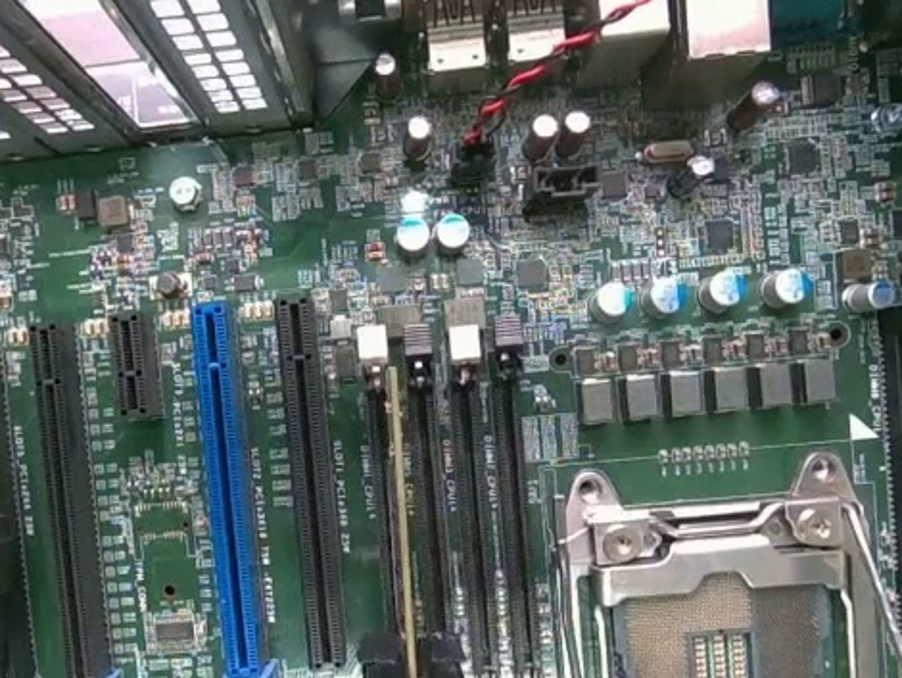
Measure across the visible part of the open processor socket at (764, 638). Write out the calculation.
True size: about 7.5 cm
Opposite edges: (571, 652), (879, 630)
Apparent size = sqrt((879 - 571)^2 + (652 - 630)^2) = 309 px
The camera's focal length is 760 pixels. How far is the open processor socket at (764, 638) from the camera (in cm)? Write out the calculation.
Depth = focal length * true size / apparent size = 760 * 7.5 / 309 = 18.4 cm
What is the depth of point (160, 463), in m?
0.192
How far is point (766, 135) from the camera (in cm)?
18.2
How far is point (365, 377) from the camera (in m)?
0.178
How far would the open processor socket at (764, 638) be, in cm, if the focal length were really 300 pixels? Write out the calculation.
Depth = focal length * true size / apparent size = 300 * 7.5 / 309 = 7.3 cm
